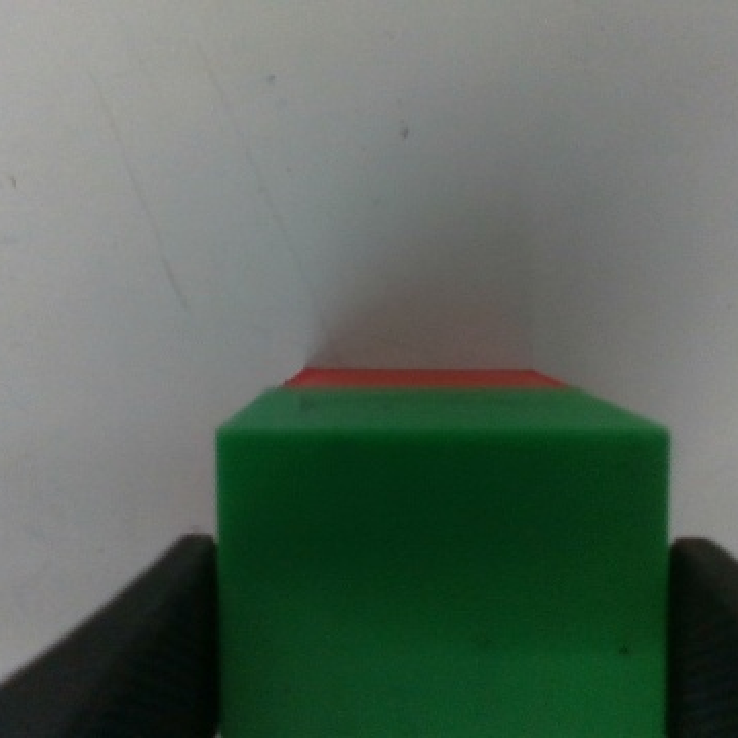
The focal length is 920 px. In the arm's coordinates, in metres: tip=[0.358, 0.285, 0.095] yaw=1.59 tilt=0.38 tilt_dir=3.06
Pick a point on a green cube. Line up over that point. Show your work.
Green cube: at (445, 554)
Where the gripper would land: (431, 623)
Gap right in the image ~ 0.000 m
Gap up in the image ~ 0.012 m
Image right, in the arm's axes = (cos(yaw), sin(yaw)) = (cos(1.59), sin(1.59)) = (-0.019, 1.000)
Image up, in the arm's axes = (-sin(yaw), cos(yaw)) = (-1.000, -0.019)
Move = gap right * image right + gap up * image up = 0.000 * (-0.019, 1.000) + 0.012 * (-1.000, -0.019) = (-0.012, 0.000) m
Target = tip + move = (0.358, 0.285) + (-0.012, 0.000) = (0.346, 0.285) m
Distance to move = sqrt((-0.012)**2 + 0.000**2) = 0.012 m
Lined up to begin with (within 0.02 m)? 0.012 < 0.02, so yes
